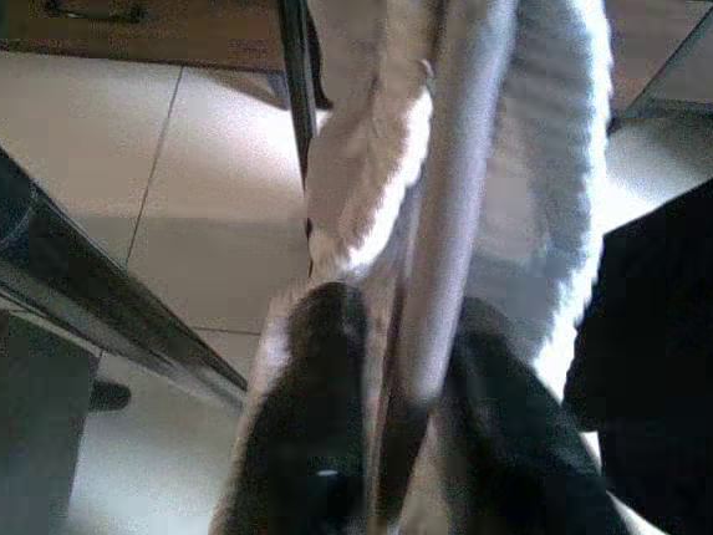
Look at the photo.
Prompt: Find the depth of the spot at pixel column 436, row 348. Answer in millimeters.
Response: 70

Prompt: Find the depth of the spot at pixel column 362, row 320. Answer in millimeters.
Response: 74

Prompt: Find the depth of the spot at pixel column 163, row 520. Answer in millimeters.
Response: 673

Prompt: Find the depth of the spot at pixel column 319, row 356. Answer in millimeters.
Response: 68

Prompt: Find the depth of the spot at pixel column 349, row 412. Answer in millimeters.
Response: 62

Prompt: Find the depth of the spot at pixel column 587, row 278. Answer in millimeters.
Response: 109

